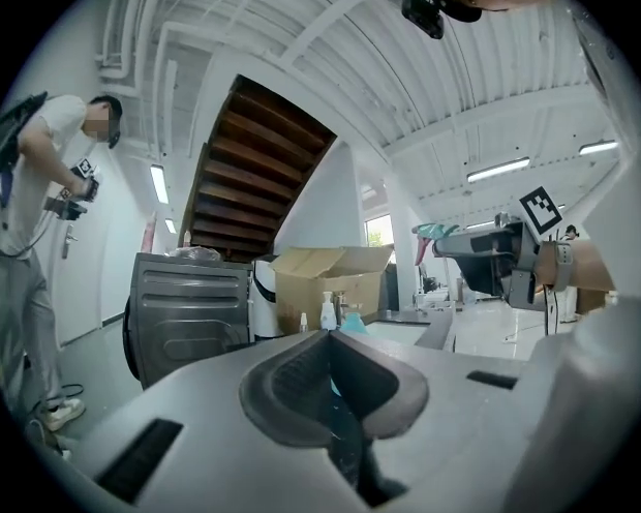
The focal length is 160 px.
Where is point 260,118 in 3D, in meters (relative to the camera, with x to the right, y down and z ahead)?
(-0.625, -1.402, 1.220)

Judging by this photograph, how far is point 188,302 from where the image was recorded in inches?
20.38

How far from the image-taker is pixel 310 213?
2010mm

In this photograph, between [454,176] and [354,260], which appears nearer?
[354,260]

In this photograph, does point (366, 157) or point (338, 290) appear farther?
point (366, 157)

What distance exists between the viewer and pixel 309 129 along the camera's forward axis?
146.7cm

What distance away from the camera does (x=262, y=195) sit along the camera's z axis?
1943 millimetres

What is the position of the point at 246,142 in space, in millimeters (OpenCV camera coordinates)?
(-802, -1226, 1367)

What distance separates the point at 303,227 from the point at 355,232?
88.1 cm

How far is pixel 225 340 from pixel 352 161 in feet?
6.196

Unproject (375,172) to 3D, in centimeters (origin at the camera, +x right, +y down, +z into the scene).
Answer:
(82.0, -126.1, 208.1)

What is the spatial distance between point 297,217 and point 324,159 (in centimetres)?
90.6

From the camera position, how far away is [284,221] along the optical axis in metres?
2.514

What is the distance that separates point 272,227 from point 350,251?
4.499 ft

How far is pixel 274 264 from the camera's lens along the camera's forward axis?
1.077 m

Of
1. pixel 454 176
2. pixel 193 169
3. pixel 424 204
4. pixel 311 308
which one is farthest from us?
pixel 424 204

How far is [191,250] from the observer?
3.961 ft

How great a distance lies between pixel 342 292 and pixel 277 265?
52.3 centimetres

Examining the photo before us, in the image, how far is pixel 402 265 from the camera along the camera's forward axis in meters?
1.850

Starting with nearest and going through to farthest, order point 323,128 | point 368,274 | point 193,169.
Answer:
point 368,274 < point 323,128 < point 193,169

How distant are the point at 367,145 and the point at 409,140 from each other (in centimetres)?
63.4

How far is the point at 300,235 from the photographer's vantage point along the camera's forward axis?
7.022ft

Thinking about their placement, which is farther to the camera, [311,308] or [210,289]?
[311,308]
